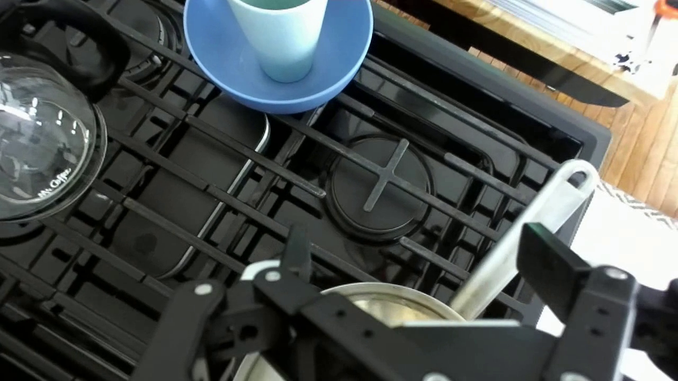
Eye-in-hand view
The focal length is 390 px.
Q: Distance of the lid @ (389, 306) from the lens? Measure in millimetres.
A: 270 millimetres, roughly.
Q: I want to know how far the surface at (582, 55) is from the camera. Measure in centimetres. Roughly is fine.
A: Close to 59 centimetres.
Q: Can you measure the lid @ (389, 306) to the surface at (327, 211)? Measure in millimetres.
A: Approximately 160 millimetres.
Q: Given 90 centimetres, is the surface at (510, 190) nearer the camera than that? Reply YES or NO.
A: YES
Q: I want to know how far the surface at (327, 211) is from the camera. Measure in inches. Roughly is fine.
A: Maybe 16 inches.
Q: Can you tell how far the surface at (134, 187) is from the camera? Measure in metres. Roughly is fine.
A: It's 0.39 metres away.
